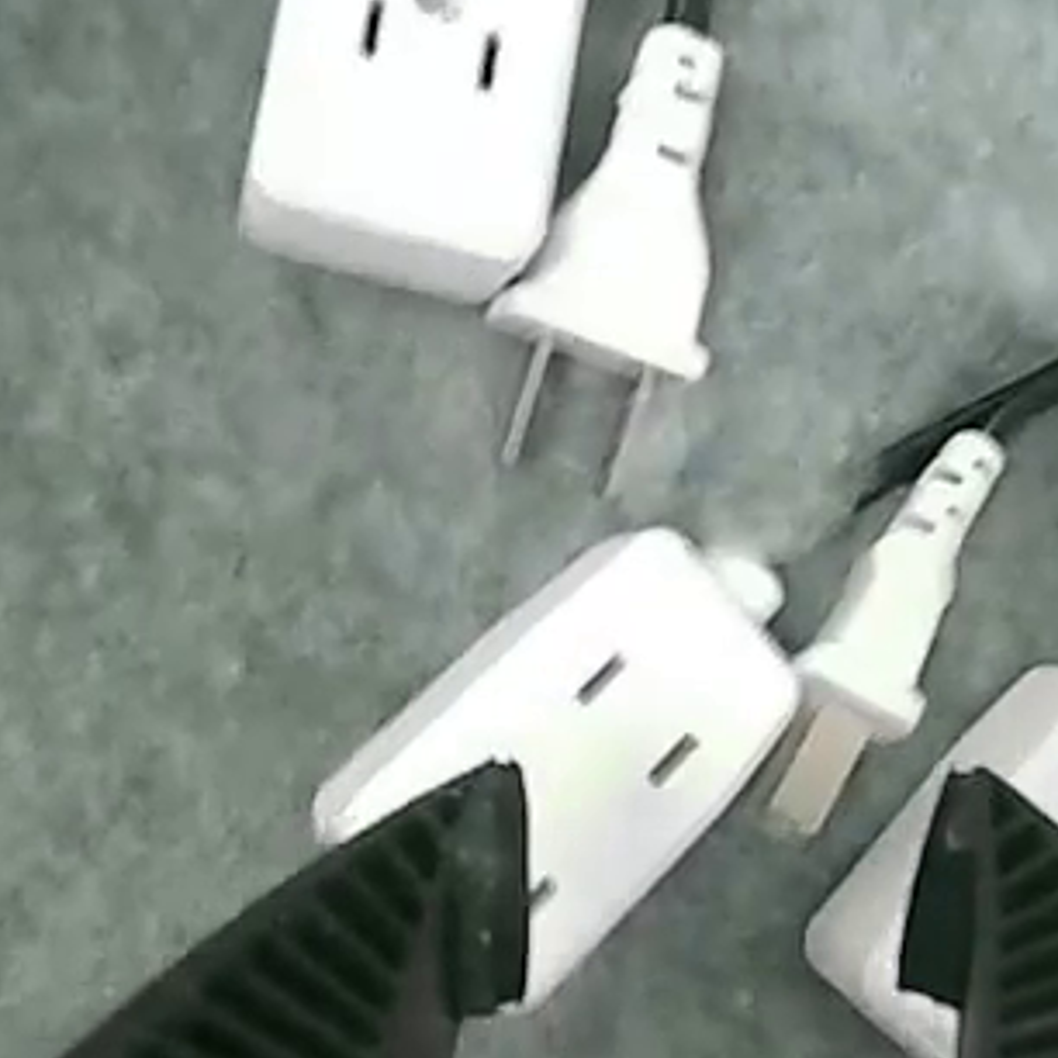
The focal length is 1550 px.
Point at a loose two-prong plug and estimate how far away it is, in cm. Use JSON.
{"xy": [866, 641], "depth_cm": 17.4}
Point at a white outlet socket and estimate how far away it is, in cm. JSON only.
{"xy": [565, 741], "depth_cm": 16.1}
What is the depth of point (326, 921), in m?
0.106
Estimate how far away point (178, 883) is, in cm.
17.0
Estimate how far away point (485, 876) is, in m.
0.115
